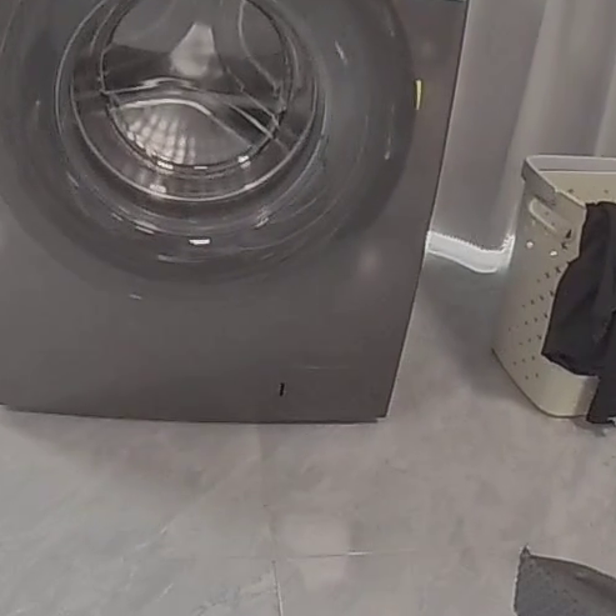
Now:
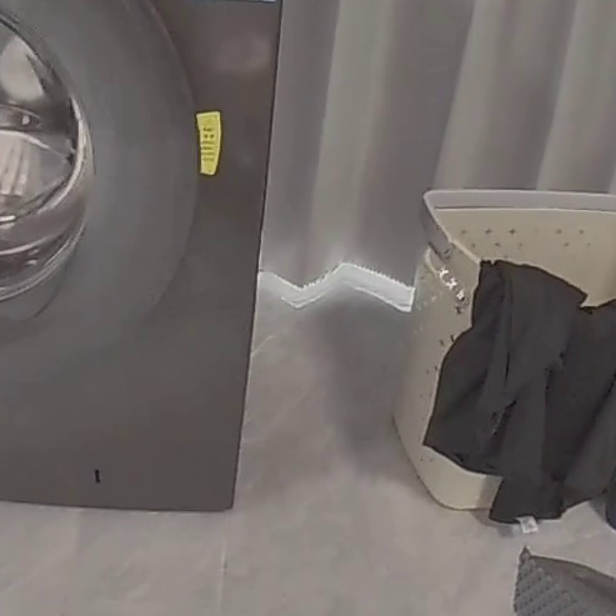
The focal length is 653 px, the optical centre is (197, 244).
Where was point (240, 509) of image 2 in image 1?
[389, 419]
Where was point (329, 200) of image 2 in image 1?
hidden
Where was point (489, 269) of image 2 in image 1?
[593, 209]
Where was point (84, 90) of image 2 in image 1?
[323, 63]
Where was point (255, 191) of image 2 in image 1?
[440, 143]
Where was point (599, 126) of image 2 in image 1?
out of view
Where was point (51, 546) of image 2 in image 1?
[241, 454]
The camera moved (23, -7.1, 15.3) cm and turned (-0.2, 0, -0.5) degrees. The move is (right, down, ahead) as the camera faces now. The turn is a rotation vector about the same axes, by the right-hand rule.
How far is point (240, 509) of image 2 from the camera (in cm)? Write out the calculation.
Same point in image 1: (389, 419)
Lens distortion: too large to triangulate
Depth by eye ≈ 79.0 cm
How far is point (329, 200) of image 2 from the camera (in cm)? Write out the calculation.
Same point in image 1: hidden, so can't triangulate
Depth by eye ≈ 117.5 cm
